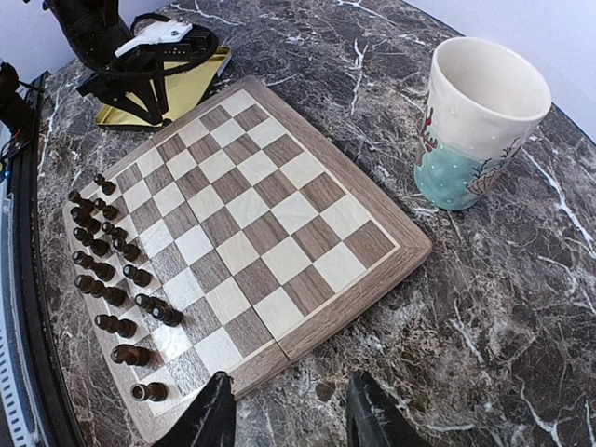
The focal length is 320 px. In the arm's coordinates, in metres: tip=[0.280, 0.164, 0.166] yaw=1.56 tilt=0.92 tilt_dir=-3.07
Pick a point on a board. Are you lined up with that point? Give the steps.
Board: pixel (267, 237)
Spot straight below the gripper: (313, 380)
Gap right in the image ≈ -0.033 m
Gap up in the image ≈ 0.114 m
Image right, in the arm's axes = (cos(yaw), sin(yaw)) = (cos(1.56), sin(1.56)) = (0.011, 1.000)
Image up, in the arm's axes = (-sin(yaw), cos(yaw)) = (-1.000, 0.011)
Move = gap right · image right + gap up · image up = -0.033 · (0.011, 1.000) + 0.114 · (-1.000, 0.011) = (-0.114, -0.032) m
Target = tip + move = (0.280, 0.164) + (-0.114, -0.032) = (0.166, 0.132) m
Distance to move = √((-0.114)² + (-0.032)²) = 0.118 m
Lined up (within 0.02 m)? 0.118 ≥ 0.02, so no
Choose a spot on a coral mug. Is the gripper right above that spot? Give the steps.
Coral mug: pixel (489, 98)
Spot straight below the gripper: (313, 380)
Gap right in the image ≈ 0.163 m
Gap up in the image ≈ 0.198 m
Image right, in the arm's axes = (cos(yaw), sin(yaw)) = (cos(1.56), sin(1.56)) = (0.011, 1.000)
Image up, in the arm's axes = (-sin(yaw), cos(yaw)) = (-1.000, 0.011)
Move = gap right · image right + gap up · image up = 0.163 · (0.011, 1.000) + 0.198 · (-1.000, 0.011) = (-0.196, 0.165) m
Target = tip + move = (0.280, 0.164) + (-0.196, 0.165) = (0.084, 0.329) m
Distance to move = √((-0.196)² + 0.165²) = 0.256 m
Lined up (within 0.02 m)? 0.256 ≥ 0.02, so no
